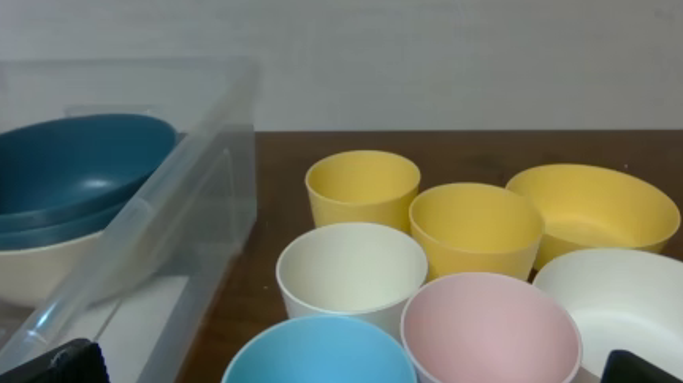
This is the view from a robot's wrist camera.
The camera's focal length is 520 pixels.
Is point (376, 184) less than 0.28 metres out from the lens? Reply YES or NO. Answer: NO
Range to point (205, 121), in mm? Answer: 308 millimetres, roughly.
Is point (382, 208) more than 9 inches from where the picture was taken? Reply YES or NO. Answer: YES
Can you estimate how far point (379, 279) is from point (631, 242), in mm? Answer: Looks like 221 millimetres.
